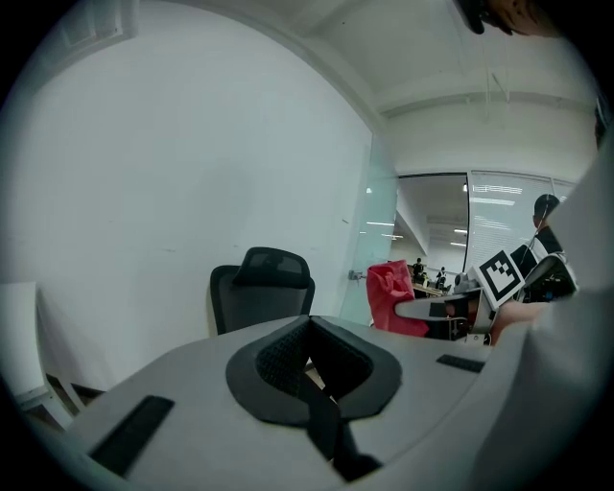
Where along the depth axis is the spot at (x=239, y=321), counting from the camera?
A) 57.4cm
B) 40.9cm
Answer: A
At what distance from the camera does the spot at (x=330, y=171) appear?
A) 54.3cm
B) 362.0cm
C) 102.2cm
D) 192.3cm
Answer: C
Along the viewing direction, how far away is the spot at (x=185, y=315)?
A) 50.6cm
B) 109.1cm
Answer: A
